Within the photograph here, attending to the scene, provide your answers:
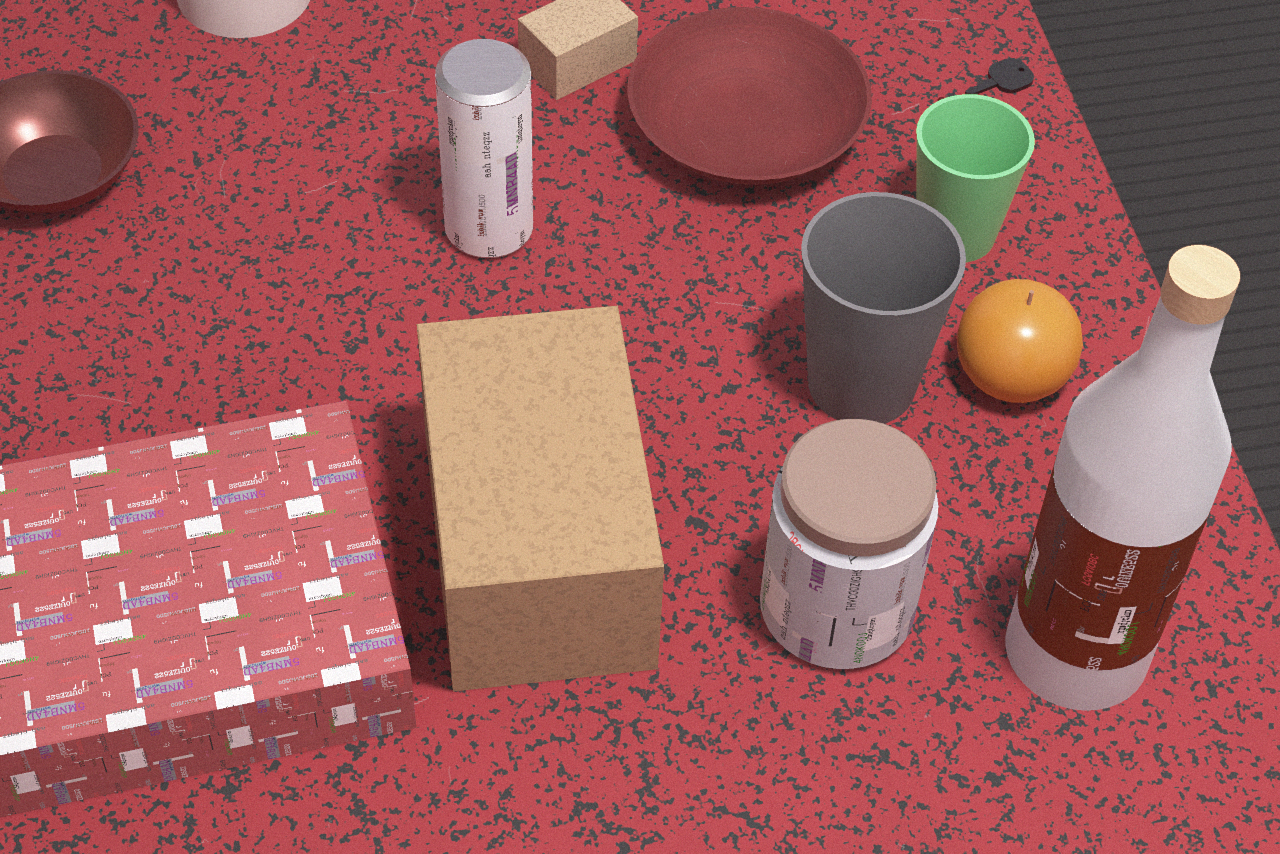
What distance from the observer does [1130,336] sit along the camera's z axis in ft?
4.385

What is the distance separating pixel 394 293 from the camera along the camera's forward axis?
1.342 metres

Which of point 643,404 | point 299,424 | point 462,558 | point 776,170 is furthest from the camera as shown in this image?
point 776,170

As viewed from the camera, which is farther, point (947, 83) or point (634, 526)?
point (947, 83)

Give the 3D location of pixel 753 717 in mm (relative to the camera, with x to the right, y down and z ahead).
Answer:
(58, 149, 1175)

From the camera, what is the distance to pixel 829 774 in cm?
115.6

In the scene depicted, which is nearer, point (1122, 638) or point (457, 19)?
point (1122, 638)

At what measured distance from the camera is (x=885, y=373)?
124.3 cm

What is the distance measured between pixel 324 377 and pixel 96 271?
6.31 inches

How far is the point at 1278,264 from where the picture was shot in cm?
257.9

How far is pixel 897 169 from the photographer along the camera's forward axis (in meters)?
1.413

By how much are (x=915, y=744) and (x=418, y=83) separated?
1.804 ft

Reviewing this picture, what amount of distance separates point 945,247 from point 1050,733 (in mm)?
267

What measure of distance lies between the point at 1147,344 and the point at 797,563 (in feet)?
0.721

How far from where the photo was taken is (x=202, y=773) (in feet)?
3.758

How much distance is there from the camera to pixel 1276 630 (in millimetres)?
1215

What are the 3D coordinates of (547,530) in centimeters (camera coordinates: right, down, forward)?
(-4.6, 5.1, 112.4)
